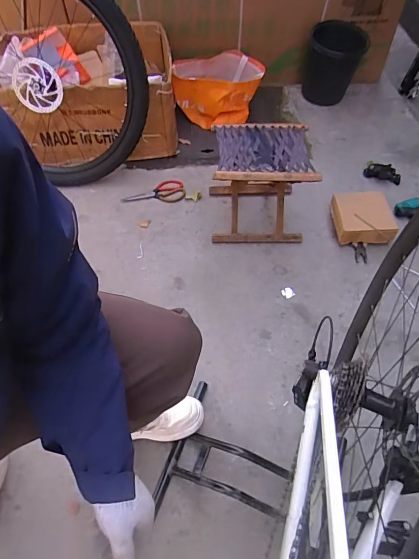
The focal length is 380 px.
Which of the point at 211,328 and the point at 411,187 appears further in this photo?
the point at 411,187

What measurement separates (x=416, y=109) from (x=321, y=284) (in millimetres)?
898

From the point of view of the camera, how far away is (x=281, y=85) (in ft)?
5.856

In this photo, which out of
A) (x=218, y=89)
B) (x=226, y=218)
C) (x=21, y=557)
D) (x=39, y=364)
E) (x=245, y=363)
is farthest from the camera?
(x=218, y=89)

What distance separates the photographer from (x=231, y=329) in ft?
3.614

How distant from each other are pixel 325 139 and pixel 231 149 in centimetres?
54.9

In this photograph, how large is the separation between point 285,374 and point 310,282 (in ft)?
1.044

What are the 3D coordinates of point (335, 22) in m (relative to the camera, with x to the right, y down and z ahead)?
(0.461, -0.935, 1.384)

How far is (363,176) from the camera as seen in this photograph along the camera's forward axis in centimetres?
137.0

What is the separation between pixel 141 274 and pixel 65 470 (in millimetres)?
588

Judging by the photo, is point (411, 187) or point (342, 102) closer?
point (411, 187)

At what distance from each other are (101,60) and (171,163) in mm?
492

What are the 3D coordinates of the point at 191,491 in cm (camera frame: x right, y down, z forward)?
(-4.2, 49.1, 88.0)

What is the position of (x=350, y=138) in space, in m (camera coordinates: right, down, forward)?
(0.544, -0.542, 1.465)

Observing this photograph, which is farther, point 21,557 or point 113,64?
point 113,64

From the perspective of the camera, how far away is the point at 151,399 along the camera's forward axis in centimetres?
56.3

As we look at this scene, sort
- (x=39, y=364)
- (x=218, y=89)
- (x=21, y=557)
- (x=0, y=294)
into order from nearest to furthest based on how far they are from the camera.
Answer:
(x=0, y=294)
(x=39, y=364)
(x=21, y=557)
(x=218, y=89)

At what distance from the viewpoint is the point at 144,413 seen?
1.893 feet

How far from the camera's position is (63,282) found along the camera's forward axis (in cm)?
34.6

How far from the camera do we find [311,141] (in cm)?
147.7

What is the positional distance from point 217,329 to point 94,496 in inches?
25.87

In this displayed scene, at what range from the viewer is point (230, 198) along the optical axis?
138.8cm

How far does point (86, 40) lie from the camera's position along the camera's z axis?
1537 millimetres
